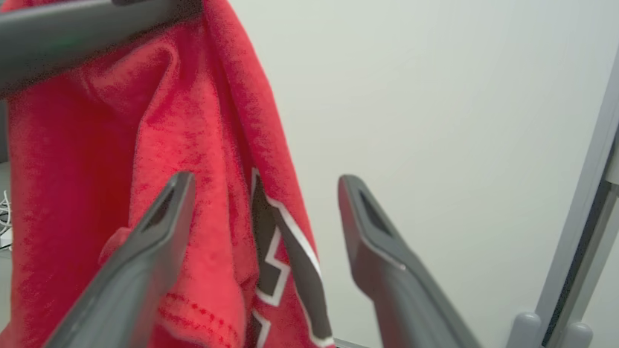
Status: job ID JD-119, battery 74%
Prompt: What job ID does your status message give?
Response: The job ID is JD-119.

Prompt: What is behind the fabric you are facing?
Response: A large, plain white surface is behind the red fabric.

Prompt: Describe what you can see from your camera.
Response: A red piece of fabric with a dark grey and white patterned strip hangs on the left, close to my gripper fingers. Behind it is a large, plain white surface, with grey vertical edging on the right. A dark bar crosses the upper left corner, and a bit of white cable shows at the left edge.

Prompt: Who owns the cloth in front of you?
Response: Can't tell from the photo.

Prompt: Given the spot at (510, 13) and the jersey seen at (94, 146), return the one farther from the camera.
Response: spot at (510, 13)

